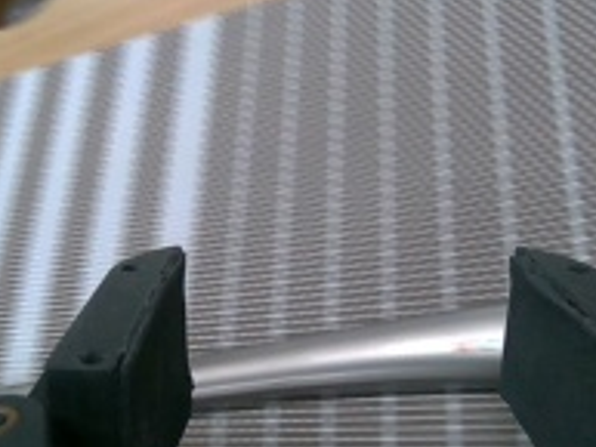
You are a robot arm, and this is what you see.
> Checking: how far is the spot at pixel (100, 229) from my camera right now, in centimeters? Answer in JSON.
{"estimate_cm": 18.4}
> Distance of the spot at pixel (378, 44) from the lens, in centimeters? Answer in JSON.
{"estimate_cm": 17.1}
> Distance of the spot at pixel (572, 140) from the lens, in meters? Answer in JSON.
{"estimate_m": 0.140}
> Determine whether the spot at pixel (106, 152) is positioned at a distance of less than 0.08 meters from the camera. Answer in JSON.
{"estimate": false}
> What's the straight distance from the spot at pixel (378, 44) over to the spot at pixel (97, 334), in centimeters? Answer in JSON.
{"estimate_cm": 11.9}
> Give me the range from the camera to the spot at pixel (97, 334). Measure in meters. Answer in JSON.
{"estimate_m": 0.077}
